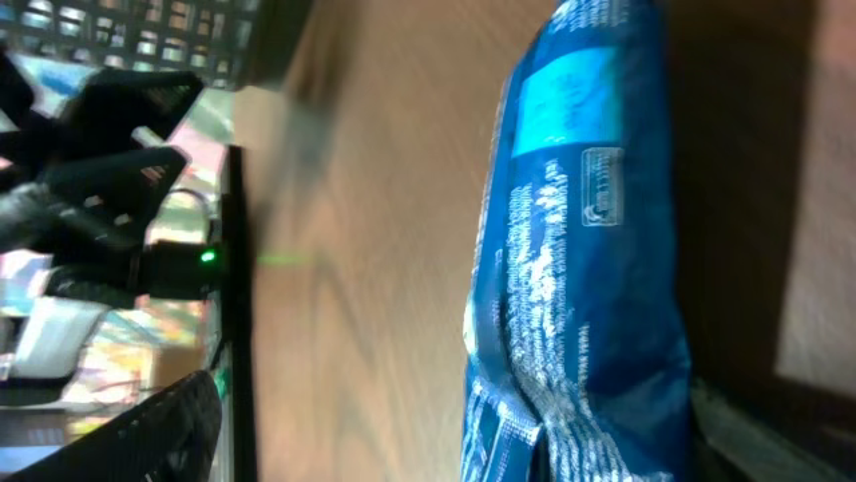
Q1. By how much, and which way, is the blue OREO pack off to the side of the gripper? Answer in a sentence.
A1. With respect to the gripper tips, the lateral displacement of the blue OREO pack is 27 millimetres to the right.

